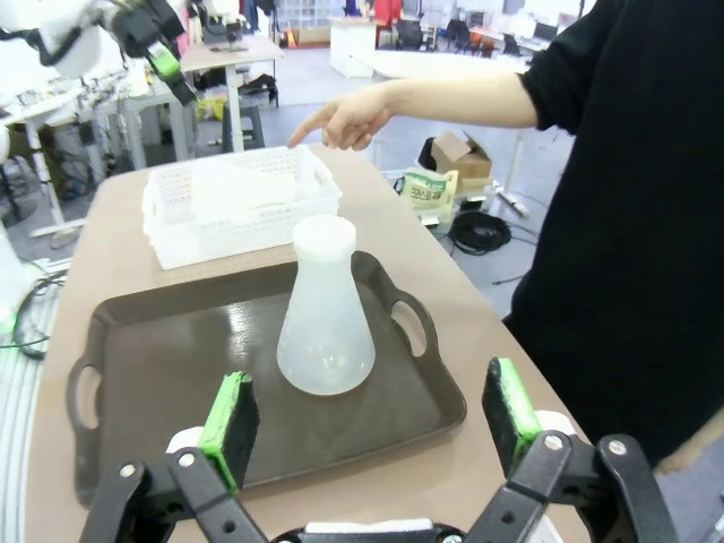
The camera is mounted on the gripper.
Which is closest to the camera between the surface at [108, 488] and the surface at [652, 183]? The closer one is the surface at [108, 488].
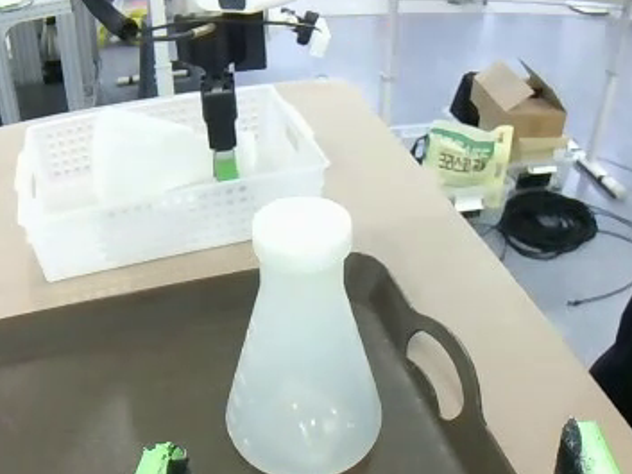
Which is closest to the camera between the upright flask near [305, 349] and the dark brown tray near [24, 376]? The closer one is the upright flask.
